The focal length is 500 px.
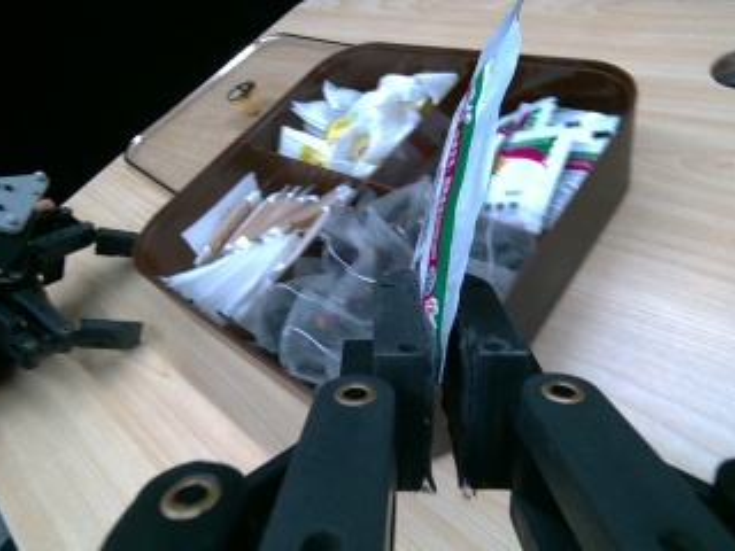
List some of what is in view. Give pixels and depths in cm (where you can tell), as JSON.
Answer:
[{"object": "dark brown compartment box", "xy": [589, 207], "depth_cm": 25.7}, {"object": "flat white packet", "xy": [467, 173]}]

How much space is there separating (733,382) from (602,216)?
0.11 m

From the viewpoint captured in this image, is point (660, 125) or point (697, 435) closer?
point (697, 435)

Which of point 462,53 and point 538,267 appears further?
point 462,53

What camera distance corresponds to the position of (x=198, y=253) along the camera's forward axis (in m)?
0.35

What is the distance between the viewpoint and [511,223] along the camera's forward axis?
0.25m

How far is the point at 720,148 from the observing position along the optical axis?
0.30m

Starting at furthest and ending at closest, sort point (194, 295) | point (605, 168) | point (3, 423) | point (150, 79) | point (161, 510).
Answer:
1. point (150, 79)
2. point (3, 423)
3. point (194, 295)
4. point (605, 168)
5. point (161, 510)

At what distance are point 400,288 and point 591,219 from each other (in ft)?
0.66

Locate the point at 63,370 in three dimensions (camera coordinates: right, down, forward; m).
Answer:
(-0.231, 0.073, 0.386)

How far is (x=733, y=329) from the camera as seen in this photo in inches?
9.18

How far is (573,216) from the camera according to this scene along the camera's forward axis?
9.51 inches

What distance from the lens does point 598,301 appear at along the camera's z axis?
10.50 inches

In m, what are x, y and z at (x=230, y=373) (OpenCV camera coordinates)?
(-0.088, 0.063, 0.327)

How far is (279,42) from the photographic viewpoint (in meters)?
0.62

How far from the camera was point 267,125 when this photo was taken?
0.39 m

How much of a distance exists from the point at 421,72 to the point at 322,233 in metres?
0.17

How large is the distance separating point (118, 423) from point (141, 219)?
214 mm
